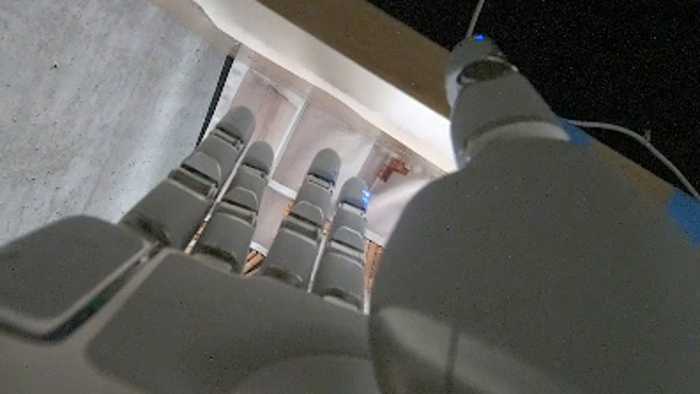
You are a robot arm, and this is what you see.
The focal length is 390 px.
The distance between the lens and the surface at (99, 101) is 0.617 meters.
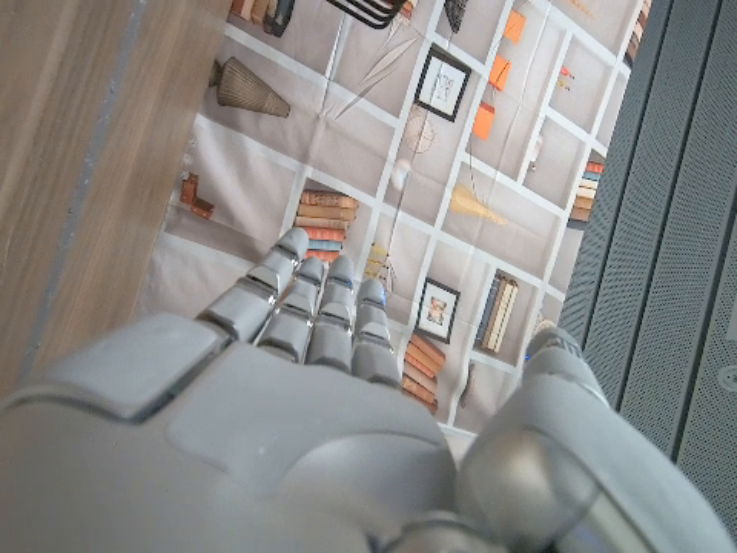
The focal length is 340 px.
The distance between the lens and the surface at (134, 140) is 0.367 meters.
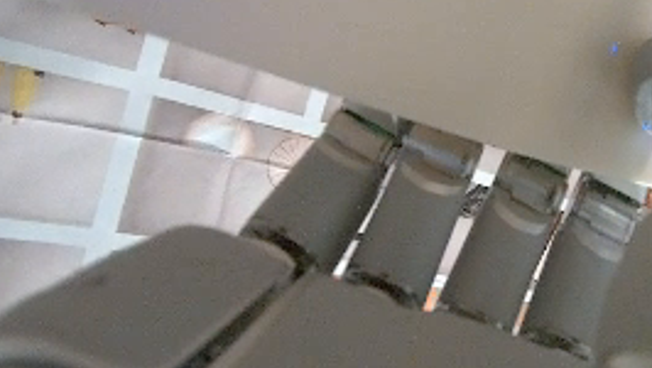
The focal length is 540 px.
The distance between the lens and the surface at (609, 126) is 0.121 meters.
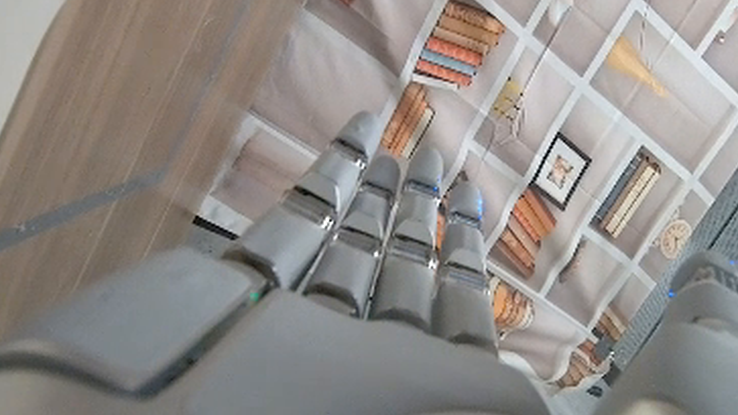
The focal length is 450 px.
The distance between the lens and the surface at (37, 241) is 0.372 meters.
